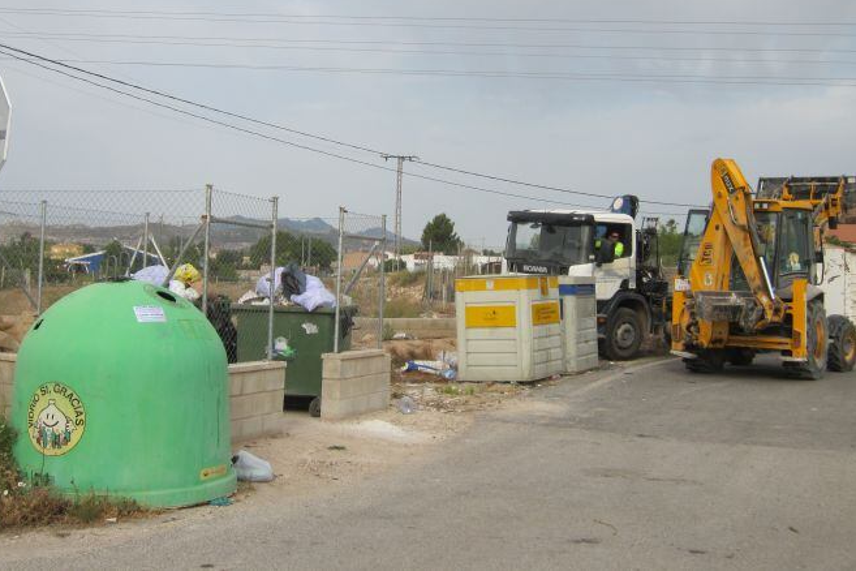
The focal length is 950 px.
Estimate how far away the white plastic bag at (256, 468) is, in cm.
733.2
